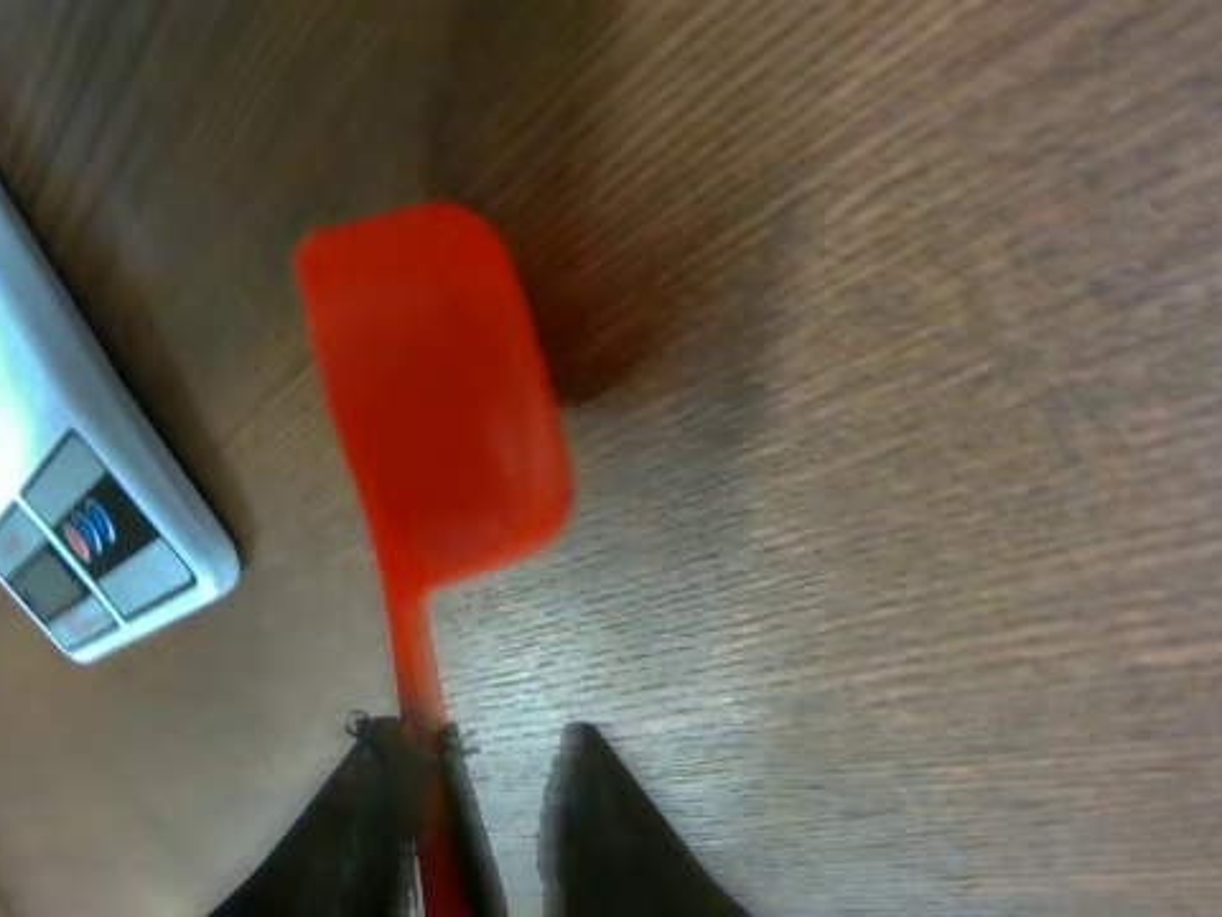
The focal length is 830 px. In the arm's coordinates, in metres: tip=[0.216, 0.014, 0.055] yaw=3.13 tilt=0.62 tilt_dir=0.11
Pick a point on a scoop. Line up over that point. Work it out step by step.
Scoop: at (434, 373)
Where the gripper would land: (717, 506)
Error right in the picture ≈ -0.027 m
Error up in the picture ≈ 0.033 m
Picture right, in the arm's axes = (cos(yaw), sin(yaw)) = (cos(3.13), sin(3.13)) = (-1.000, 0.012)
Picture up, in the arm's axes = (-sin(yaw), cos(yaw)) = (-0.012, -1.000)
Move = error right * picture right + error up * picture up = -0.027 * (-1.000, 0.012) + 0.033 * (-0.012, -1.000) = (0.027, -0.033) m
Goal = tip + move = (0.216, 0.014) + (0.027, -0.033) = (0.243, -0.019) m
Length of the move = sqrt(0.027^2 + (-0.033)^2) = 0.043 m
Lined up to begin with (within 0.02 m)? 0.043 >= 0.02, so no
